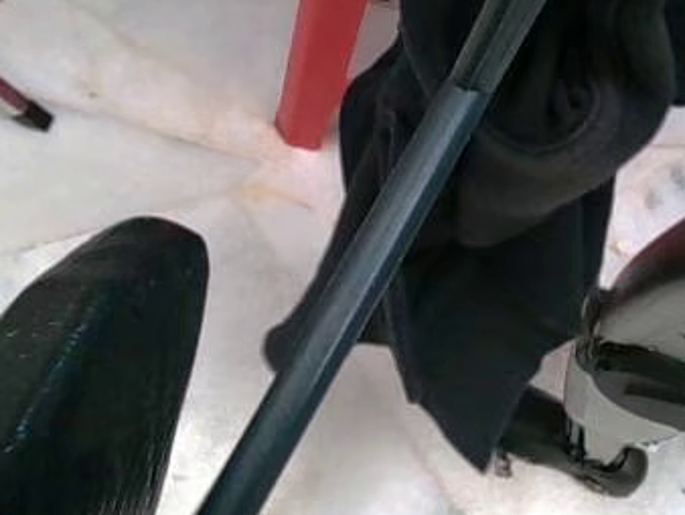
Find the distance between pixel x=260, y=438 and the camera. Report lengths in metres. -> Pixel x=260, y=438 sits about 0.088 metres away.
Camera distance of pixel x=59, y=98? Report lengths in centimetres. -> The depth is 88.7 centimetres.
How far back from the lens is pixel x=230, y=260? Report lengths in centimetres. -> Approximately 83.8 centimetres.
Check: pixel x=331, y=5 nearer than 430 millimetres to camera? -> Nope
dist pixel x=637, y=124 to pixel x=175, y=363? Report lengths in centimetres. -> Close to 15.9 centimetres.
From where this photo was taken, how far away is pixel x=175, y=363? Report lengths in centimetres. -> About 9.1 centimetres.
